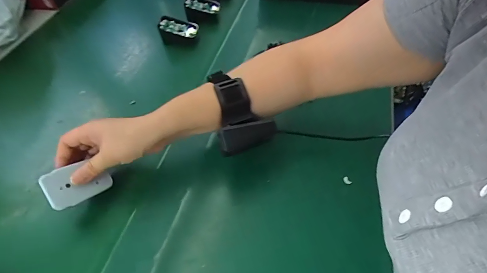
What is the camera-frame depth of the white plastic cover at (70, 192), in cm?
34.3
